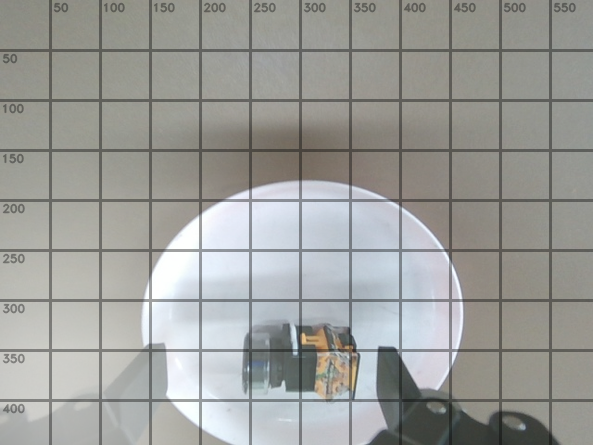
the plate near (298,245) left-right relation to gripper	Right.
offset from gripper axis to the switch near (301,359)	Right by 1 cm and down by 2 cm.
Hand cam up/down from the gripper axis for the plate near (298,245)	Up.
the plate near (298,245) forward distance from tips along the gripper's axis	5 cm.
